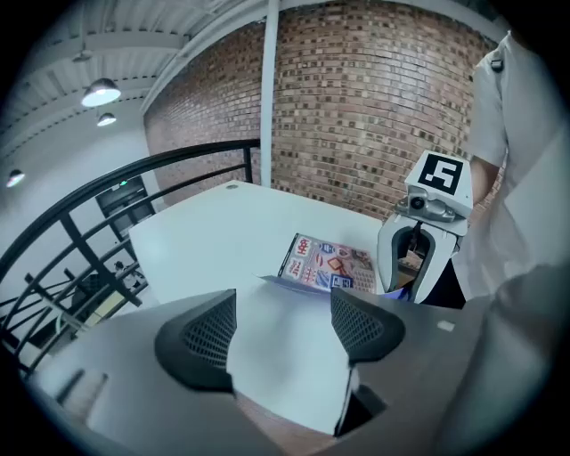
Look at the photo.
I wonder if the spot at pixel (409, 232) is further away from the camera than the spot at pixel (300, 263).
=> No.
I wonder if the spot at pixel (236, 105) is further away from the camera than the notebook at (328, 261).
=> Yes.
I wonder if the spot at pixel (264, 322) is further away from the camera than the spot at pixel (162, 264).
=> No.
